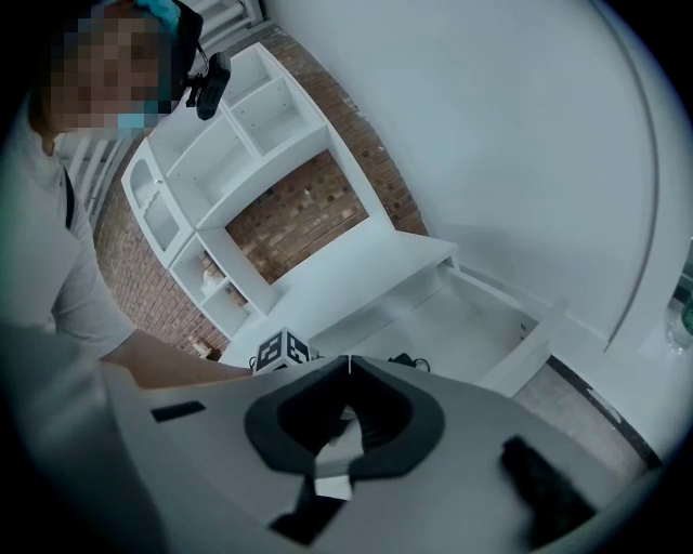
The photo places the brick wall @ (302, 216) at a depth of 90.6 centimeters.
The range from the camera to the point at (475, 253) is 69.1 centimeters.
The distance of the point at (403, 231) from the drawer @ (478, 314) is about 81.9 centimeters.
